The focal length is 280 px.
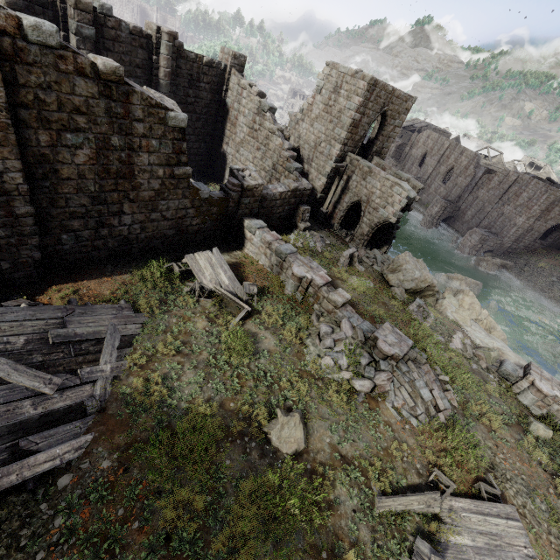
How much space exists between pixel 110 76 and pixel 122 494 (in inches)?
409

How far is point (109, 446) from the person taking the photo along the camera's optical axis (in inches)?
252

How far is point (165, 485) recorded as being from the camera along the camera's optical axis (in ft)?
19.1

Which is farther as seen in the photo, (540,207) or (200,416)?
(540,207)

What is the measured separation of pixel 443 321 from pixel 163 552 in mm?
15062

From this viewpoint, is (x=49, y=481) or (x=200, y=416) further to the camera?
(x=200, y=416)

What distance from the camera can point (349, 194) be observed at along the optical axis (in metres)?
21.2

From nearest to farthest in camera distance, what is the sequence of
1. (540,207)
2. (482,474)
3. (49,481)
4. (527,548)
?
(49,481)
(527,548)
(482,474)
(540,207)

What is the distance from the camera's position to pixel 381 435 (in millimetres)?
8484

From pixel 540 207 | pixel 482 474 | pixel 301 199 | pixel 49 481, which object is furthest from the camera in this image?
pixel 540 207

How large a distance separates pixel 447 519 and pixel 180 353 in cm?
845

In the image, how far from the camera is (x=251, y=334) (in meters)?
10.4

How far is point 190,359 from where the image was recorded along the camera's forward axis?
29.0 feet

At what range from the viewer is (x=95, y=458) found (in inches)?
242

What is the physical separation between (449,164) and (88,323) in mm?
53697

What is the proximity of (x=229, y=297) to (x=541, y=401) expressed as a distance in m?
13.8

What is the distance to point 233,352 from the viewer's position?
9.41 meters

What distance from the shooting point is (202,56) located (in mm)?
17547

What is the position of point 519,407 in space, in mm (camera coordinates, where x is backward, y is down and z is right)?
(-11008, 5005, 9408)

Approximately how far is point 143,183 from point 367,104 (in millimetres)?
15854

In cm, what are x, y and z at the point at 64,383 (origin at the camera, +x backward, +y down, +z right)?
(-670, 248, -516)

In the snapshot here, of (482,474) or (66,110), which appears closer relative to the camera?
(66,110)

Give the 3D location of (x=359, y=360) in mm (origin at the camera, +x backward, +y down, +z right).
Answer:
(-10336, 2955, 2923)
